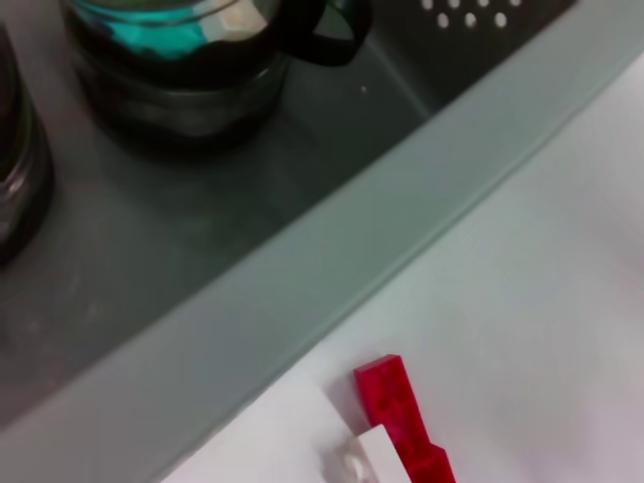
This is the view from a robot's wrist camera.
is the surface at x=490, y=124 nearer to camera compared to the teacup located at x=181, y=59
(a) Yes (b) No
(a)

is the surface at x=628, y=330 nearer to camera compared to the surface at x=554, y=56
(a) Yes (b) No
(b)

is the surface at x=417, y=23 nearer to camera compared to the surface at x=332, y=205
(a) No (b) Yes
(a)

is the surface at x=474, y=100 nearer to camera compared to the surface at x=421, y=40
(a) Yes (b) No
(a)

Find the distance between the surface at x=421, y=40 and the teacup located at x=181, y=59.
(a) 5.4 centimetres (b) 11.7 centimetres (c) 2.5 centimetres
(b)

